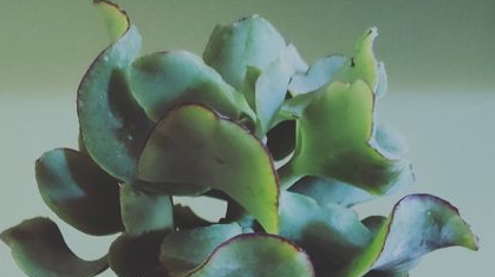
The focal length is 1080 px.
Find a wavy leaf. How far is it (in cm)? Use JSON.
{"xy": [112, 101], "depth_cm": 31.1}
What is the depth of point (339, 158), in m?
0.306
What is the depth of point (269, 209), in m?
0.288
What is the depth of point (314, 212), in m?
0.314
